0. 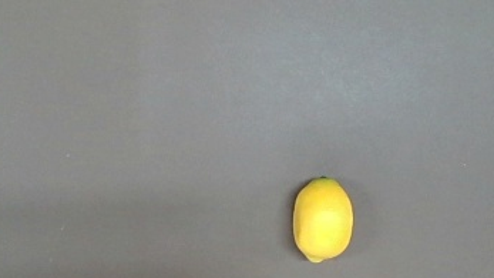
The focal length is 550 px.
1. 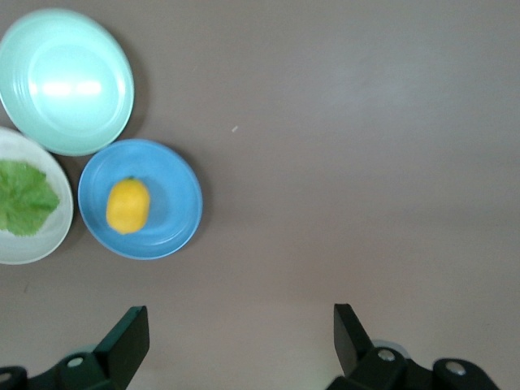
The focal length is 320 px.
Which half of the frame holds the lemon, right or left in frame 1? left
